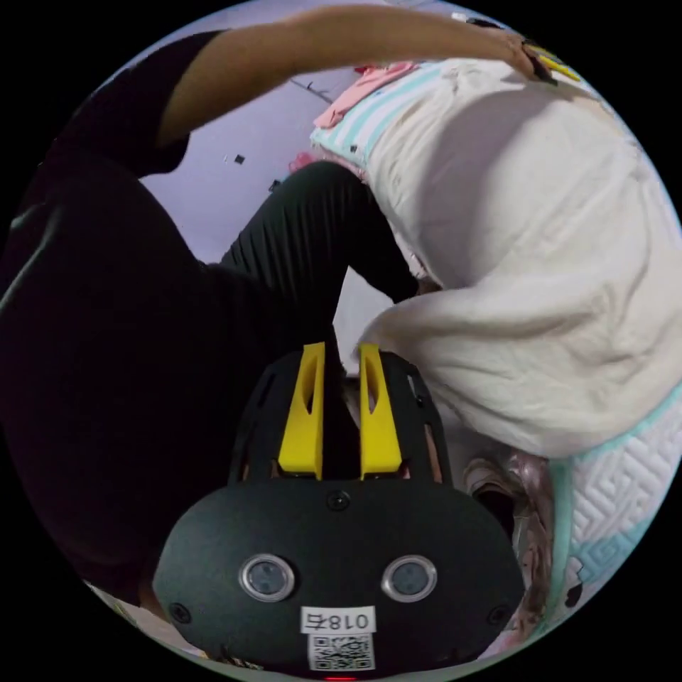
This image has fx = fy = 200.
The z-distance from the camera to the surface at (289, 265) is 23.5 cm.
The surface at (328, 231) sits 24.2 cm from the camera.
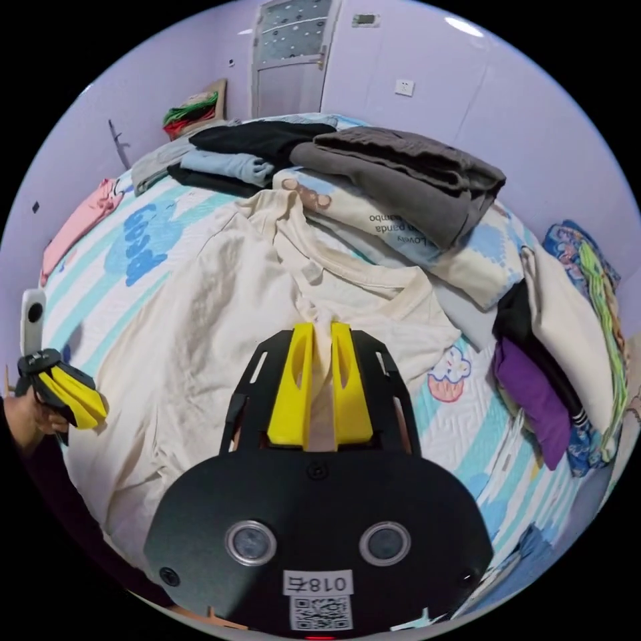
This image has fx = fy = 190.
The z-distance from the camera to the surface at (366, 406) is 6.8 cm.
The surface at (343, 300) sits 18.5 cm from the camera.
